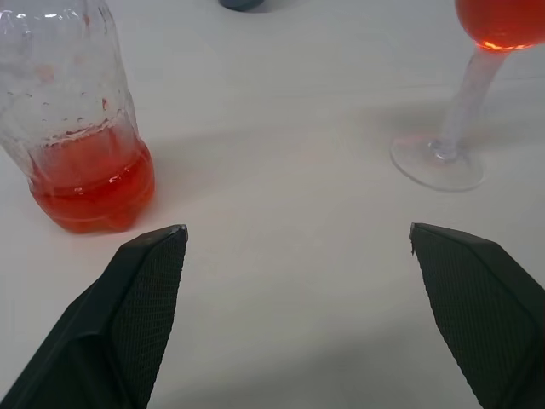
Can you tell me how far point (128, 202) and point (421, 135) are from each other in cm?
22.7

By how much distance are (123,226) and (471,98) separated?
0.240 metres

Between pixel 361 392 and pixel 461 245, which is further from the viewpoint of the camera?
pixel 361 392

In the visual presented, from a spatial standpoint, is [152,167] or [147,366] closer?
[147,366]

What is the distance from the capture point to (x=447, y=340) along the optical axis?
0.271 feet

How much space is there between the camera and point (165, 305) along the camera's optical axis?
0.082m

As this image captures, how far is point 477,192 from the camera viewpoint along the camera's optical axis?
0.761 feet

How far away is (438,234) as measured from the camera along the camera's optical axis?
0.088 meters

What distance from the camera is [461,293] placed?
76 mm

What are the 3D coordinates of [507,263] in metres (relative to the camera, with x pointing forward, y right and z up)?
(0.071, 0.050, -0.012)

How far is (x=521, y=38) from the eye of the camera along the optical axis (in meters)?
0.178

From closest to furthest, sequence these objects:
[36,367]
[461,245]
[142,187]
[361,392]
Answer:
1. [36,367]
2. [461,245]
3. [361,392]
4. [142,187]

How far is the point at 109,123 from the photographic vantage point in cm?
17.0

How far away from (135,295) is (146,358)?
14mm

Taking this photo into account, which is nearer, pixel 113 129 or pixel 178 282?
pixel 178 282

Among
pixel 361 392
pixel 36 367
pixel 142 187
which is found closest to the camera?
pixel 36 367

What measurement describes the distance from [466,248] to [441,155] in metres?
0.205

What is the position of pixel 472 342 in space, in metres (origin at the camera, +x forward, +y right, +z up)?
(0.072, 0.043, -0.030)

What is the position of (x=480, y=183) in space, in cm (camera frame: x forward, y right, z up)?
(23.8, 14.9, 1.6)

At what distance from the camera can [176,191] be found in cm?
20.9

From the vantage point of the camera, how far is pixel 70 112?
0.501 feet

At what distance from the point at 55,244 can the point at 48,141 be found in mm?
57
